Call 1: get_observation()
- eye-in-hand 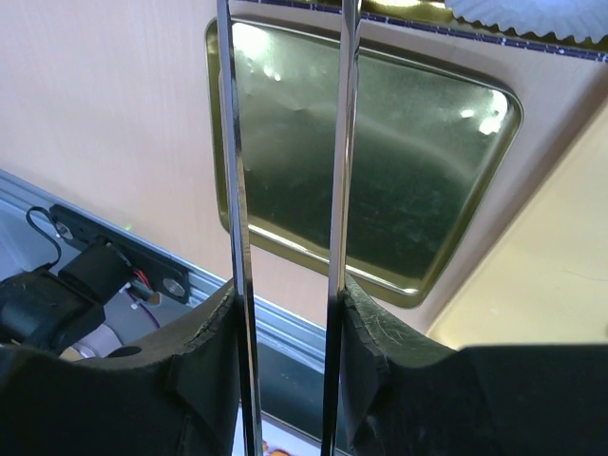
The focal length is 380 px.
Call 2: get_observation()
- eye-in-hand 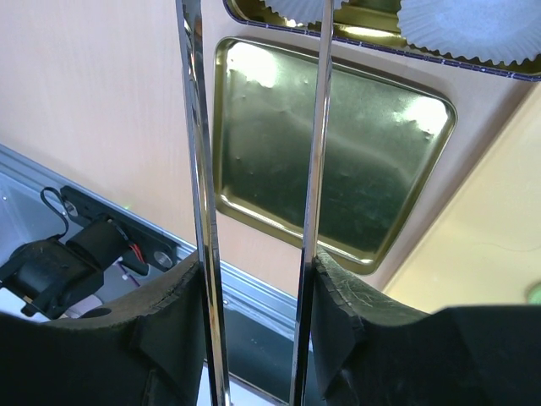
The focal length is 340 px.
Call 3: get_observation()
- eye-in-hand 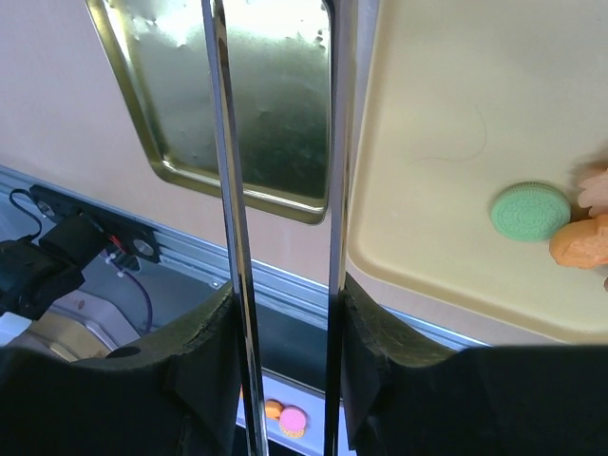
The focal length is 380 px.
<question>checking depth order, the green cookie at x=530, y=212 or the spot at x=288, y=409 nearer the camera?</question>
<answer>It's the green cookie at x=530, y=212.</answer>
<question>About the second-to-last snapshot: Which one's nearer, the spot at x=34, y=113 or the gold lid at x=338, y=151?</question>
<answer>The gold lid at x=338, y=151 is nearer.</answer>
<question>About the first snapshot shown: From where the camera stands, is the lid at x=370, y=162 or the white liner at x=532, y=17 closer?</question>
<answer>The closer one is the white liner.</answer>
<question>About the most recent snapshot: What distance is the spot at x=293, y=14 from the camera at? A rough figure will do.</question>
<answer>21 cm, roughly.</answer>
